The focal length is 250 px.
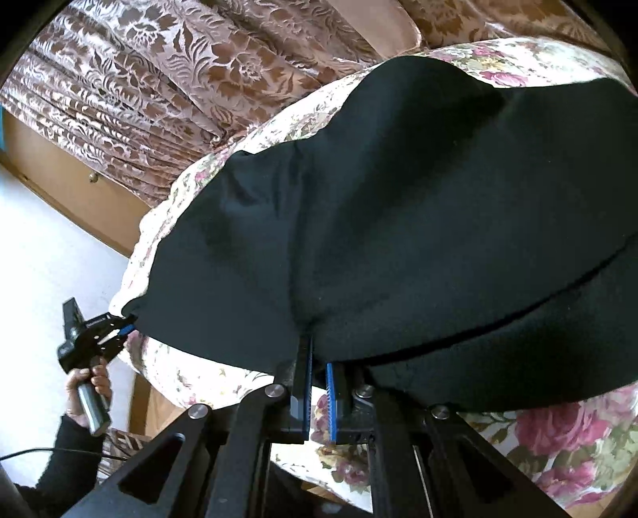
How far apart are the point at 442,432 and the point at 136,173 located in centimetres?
102.7

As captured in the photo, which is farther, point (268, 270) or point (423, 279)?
point (268, 270)

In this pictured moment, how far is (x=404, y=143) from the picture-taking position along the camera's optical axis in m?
0.12

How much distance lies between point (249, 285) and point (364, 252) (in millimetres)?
95

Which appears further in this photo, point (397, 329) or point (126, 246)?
point (126, 246)

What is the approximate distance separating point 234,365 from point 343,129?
0.19 meters

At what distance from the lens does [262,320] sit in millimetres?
165

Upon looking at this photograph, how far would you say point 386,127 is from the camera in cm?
11.8

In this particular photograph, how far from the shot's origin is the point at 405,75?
4.00 inches

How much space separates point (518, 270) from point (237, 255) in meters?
0.20

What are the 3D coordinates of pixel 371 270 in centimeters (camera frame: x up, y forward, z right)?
(0.4, 12.6, 2.8)

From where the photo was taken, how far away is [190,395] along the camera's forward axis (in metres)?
0.20

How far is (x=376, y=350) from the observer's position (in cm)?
10.6

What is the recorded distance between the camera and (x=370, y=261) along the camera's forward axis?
12.7 centimetres

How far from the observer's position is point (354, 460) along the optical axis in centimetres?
10.0

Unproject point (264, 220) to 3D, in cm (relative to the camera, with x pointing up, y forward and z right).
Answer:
(4.6, 19.2, -4.2)

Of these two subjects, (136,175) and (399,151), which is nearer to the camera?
(399,151)

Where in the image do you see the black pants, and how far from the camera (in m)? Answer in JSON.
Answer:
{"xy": [399, 223], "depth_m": 0.122}
